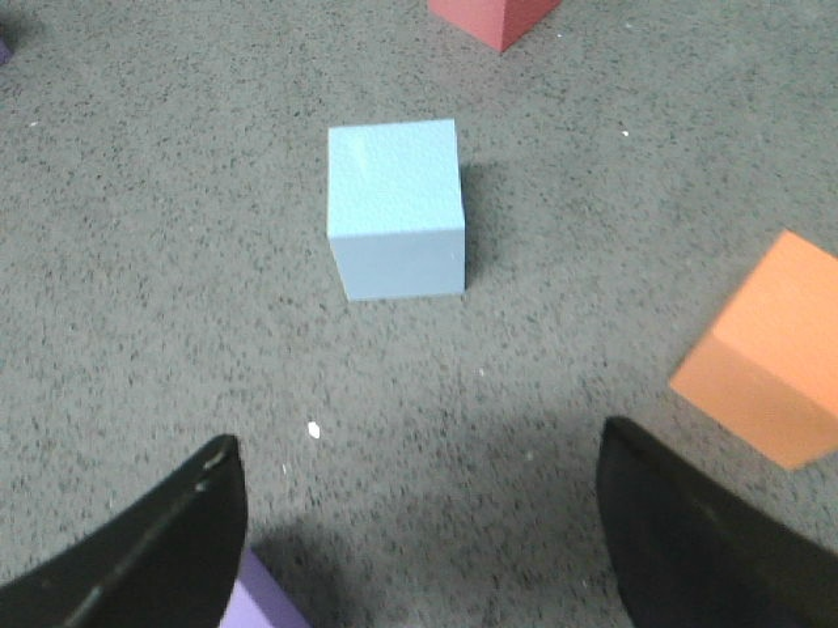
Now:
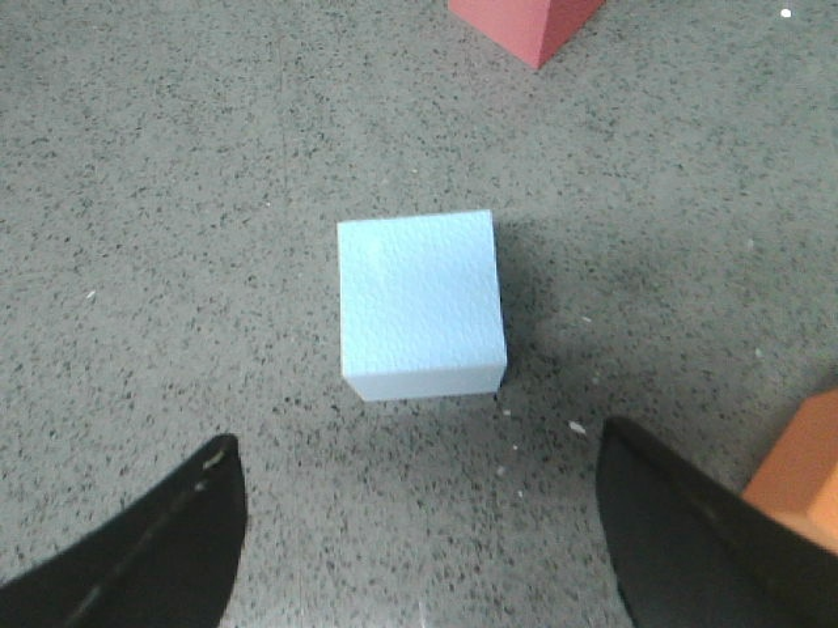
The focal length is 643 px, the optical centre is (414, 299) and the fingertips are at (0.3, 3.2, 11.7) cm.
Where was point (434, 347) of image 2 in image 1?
[404, 215]
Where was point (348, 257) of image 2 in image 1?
[336, 152]
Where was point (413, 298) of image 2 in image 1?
[388, 181]
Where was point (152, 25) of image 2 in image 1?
[182, 20]
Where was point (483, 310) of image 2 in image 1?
[446, 189]
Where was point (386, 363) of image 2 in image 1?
[364, 226]
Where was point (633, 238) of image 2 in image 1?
[580, 175]
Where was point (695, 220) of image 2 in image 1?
[633, 162]
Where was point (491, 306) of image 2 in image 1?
[452, 186]
